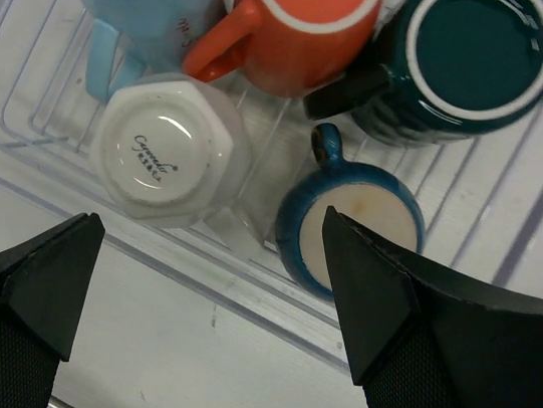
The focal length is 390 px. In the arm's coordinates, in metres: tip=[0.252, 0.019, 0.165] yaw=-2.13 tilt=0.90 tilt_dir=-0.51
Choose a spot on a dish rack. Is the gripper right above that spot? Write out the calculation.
Dish rack: pixel (24, 110)
Going straight down, the gripper lands at: (216, 233)
Error right in the picture ≈ -0.159 m
Error up in the picture ≈ 0.087 m
Picture right, in the arm's axes = (cos(yaw), sin(yaw)) = (cos(-2.13), sin(-2.13)) = (-0.531, -0.848)
Picture up, in the arm's axes = (-sin(yaw), cos(yaw)) = (0.848, -0.531)
Move = error right × picture right + error up × picture up = -0.159 × (-0.531, -0.848) + 0.087 × (0.848, -0.531) = (0.158, 0.089) m
Goal = tip + move = (0.252, 0.019) + (0.158, 0.089) = (0.410, 0.108) m
Distance to move = √(0.158² + 0.089²) = 0.181 m
Lined up (within 0.02 m)? 0.181 ≥ 0.02, so no
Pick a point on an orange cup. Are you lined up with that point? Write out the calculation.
Orange cup: pixel (300, 20)
Going straight down, the gripper lands at: (216, 233)
Error right in the picture ≈ 0.038 m
Error up in the picture ≈ 0.094 m
Picture right, in the arm's axes = (cos(yaw), sin(yaw)) = (cos(-2.13), sin(-2.13)) = (-0.531, -0.848)
Picture up, in the arm's axes = (-sin(yaw), cos(yaw)) = (0.848, -0.531)
Move = error right × picture right + error up × picture up = 0.038 × (-0.531, -0.848) + 0.094 × (0.848, -0.531) = (0.060, -0.082) m
Goal = tip + move = (0.252, 0.019) + (0.060, -0.082) = (0.312, -0.063) m
Distance to move = √(0.060² + (-0.082)²) = 0.102 m
Lined up (within 0.02 m)? 0.102 ≥ 0.02, so no
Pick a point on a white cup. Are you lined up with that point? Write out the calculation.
White cup: pixel (172, 146)
Going straight down, the gripper lands at: (216, 233)
Error right in the picture ≈ -0.016 m
Error up in the picture ≈ 0.038 m
Picture right, in the arm's axes = (cos(yaw), sin(yaw)) = (cos(-2.13), sin(-2.13)) = (-0.531, -0.848)
Picture up, in the arm's axes = (-sin(yaw), cos(yaw)) = (0.848, -0.531)
Move = error right × picture right + error up × picture up = -0.016 × (-0.531, -0.848) + 0.038 × (0.848, -0.531) = (0.041, -0.007) m
Goal = tip + move = (0.252, 0.019) + (0.041, -0.007) = (0.293, 0.012) m
Distance to move = √(0.041² + (-0.007)²) = 0.042 m
Lined up (within 0.02 m)? 0.042 ≥ 0.02, so no
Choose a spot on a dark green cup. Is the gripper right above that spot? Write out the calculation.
Dark green cup: pixel (450, 70)
Going straight down, the gripper lands at: (216, 233)
Error right in the picture ≈ 0.112 m
Error up in the picture ≈ 0.078 m
Picture right, in the arm's axes = (cos(yaw), sin(yaw)) = (cos(-2.13), sin(-2.13)) = (-0.531, -0.848)
Picture up, in the arm's axes = (-sin(yaw), cos(yaw)) = (0.848, -0.531)
Move = error right × picture right + error up × picture up = 0.112 × (-0.531, -0.848) + 0.078 × (0.848, -0.531) = (0.007, -0.136) m
Goal = tip + move = (0.252, 0.019) + (0.007, -0.136) = (0.259, -0.117) m
Distance to move = √(0.007² + (-0.136)²) = 0.136 m
Lined up (within 0.02 m)? 0.136 ≥ 0.02, so no
